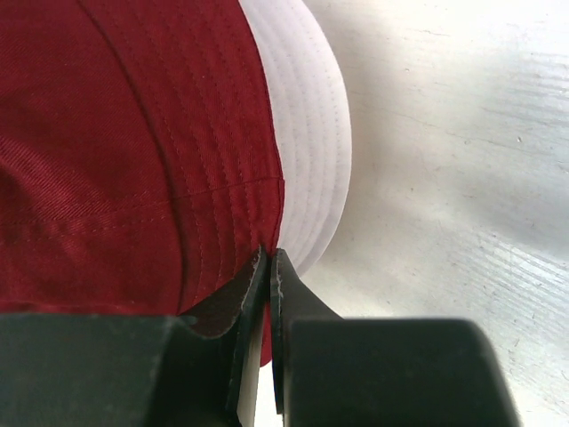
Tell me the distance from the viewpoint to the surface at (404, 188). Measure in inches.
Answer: It's roughly 8.6 inches from the lens.
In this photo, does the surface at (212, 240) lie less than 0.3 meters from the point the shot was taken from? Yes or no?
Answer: yes
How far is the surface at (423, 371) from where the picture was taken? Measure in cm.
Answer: 3.0 centimeters or so.
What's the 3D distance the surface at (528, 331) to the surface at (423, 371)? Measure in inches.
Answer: Around 7.8 inches, point to point.
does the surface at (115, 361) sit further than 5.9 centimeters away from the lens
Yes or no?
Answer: no
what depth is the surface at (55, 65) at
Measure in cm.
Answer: Close to 13.9 centimeters.
